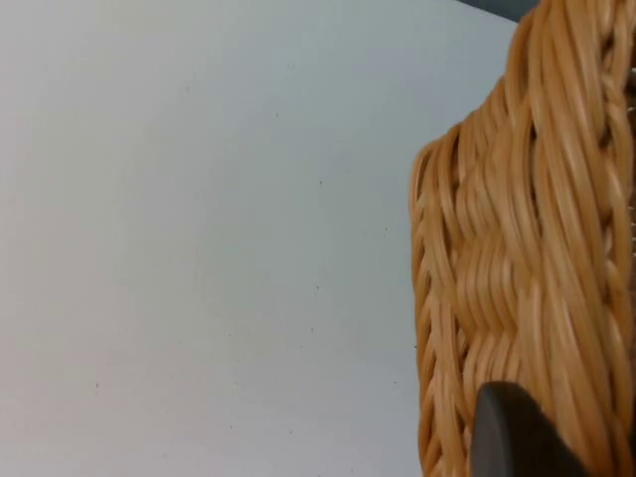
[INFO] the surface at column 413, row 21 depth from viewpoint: 0.471 m
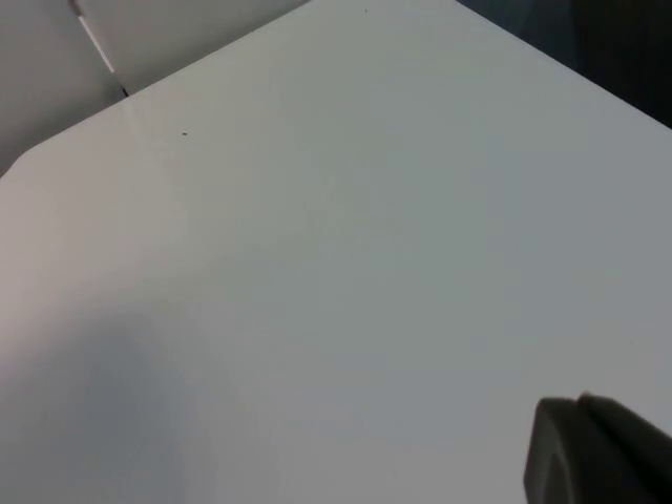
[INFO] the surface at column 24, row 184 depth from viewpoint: 0.680 m
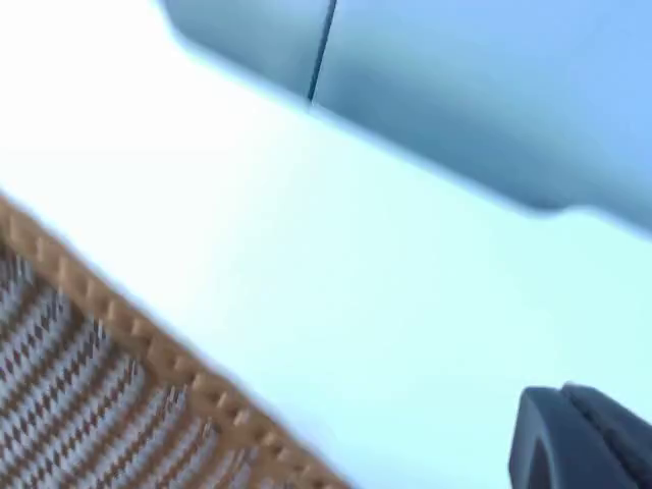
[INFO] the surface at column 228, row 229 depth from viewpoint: 0.512 m
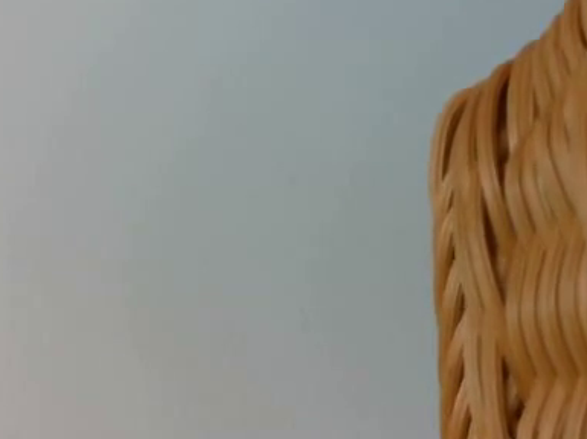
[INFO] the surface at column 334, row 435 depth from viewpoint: 0.378 m
